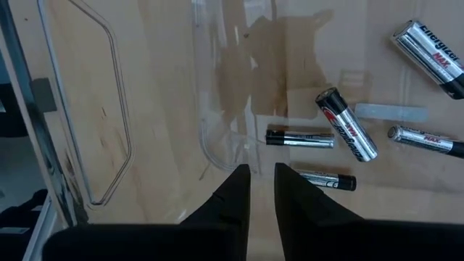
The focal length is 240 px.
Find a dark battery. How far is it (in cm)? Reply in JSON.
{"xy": [279, 138], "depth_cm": 15.1}
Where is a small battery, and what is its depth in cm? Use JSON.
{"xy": [415, 39], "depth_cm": 11.6}
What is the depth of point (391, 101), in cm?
14.0
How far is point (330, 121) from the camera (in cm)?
13.9
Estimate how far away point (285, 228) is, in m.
0.083
